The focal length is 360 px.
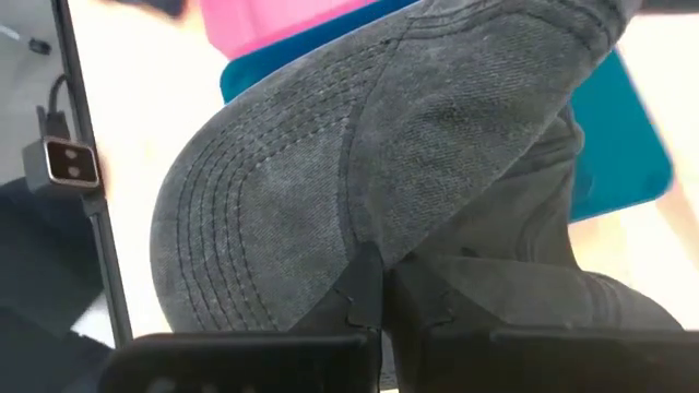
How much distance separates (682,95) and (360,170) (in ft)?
1.01

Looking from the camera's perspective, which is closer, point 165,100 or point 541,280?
point 541,280

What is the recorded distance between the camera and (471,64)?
0.10 m

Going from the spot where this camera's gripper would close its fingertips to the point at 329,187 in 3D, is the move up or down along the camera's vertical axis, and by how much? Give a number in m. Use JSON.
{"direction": "up", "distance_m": 0.022}

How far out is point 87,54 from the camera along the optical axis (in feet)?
1.27

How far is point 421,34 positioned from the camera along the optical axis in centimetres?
10.9

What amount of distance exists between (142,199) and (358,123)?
1.044ft

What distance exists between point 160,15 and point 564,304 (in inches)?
17.28

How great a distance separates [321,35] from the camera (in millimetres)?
264

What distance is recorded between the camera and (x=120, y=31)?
0.38 metres

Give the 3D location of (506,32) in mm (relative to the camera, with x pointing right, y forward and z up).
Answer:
(45, 101, 48)

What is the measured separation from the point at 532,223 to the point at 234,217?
0.11 meters

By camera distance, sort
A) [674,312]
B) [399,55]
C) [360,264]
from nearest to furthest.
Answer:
[360,264]
[399,55]
[674,312]

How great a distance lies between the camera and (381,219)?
4.03 inches

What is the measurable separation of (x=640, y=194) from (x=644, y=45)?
151 mm

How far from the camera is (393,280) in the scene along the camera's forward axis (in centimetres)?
8.2

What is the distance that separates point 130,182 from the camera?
35.5 centimetres

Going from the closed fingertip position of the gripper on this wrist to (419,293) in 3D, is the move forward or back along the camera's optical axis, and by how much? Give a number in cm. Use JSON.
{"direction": "back", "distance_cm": 3.6}

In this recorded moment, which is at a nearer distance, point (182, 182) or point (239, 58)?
point (182, 182)

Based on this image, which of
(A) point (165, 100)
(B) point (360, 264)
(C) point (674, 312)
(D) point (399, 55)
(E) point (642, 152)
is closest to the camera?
(B) point (360, 264)

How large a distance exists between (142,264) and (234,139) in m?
0.28

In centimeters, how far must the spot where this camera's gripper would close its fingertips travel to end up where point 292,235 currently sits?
3.1

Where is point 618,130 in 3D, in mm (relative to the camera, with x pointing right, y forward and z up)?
(172, 223, 43)

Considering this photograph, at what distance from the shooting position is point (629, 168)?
0.22 meters

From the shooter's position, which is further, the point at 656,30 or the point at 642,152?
the point at 656,30

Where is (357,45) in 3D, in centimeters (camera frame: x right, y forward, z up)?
(0.3, 11.5, 5.0)

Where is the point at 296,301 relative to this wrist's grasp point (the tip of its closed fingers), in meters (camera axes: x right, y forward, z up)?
(-0.029, 0.013, -0.017)
